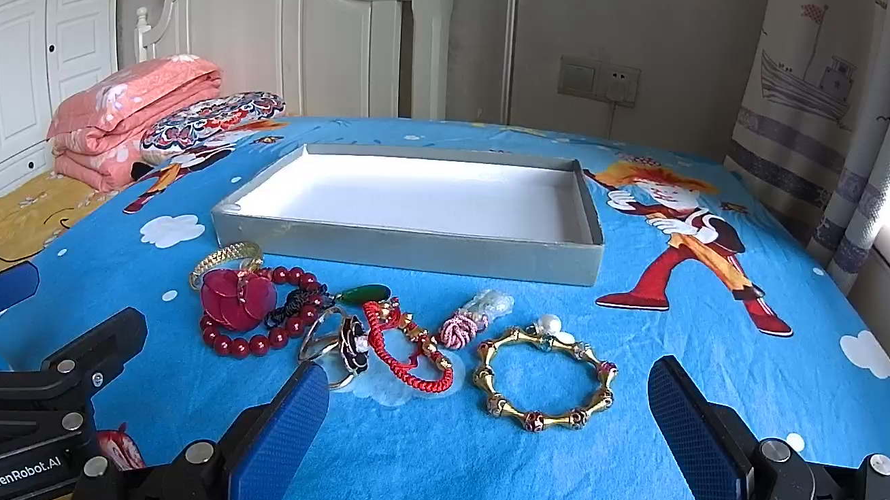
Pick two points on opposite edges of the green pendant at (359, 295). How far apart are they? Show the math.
True size ≈ 3.5 cm
Edge pixels: (336, 300), (390, 289)
Size in pixels = √((390 − 336)² + (300 − 289)²) = 55 px
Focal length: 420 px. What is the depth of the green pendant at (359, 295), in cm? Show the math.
Depth = focal length × true size ÷ size in pixels = 420 × 3.5 ÷ 55 = 26.7 cm
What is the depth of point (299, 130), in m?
0.559
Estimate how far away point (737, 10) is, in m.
0.668
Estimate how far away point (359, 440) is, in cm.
16.9
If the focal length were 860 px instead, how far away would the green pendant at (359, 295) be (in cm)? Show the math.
Depth = focal length × true size ÷ size in pixels = 860 × 3.5 ÷ 55 = 54.7 cm
